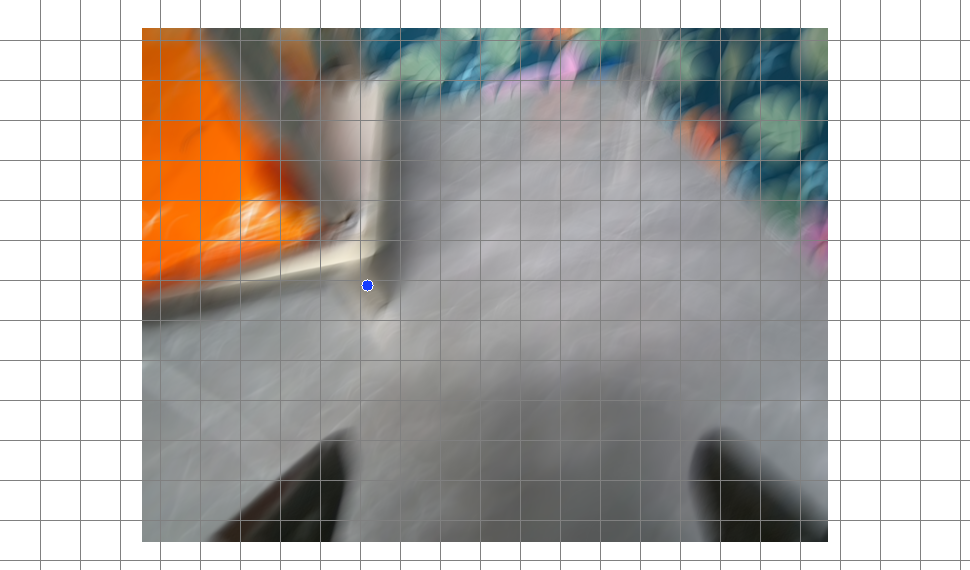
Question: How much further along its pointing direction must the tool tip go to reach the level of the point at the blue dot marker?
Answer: About 113 millimeters

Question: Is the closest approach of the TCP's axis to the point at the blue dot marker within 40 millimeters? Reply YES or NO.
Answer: NO

